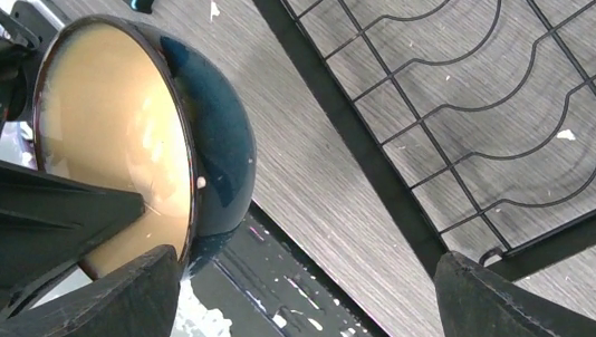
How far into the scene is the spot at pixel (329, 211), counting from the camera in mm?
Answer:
about 374 millimeters
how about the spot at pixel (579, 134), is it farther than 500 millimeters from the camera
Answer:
no
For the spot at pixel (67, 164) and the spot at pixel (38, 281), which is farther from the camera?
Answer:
the spot at pixel (67, 164)
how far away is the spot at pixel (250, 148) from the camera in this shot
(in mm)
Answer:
about 206 millimeters
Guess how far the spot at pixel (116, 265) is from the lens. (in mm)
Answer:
about 242 millimeters
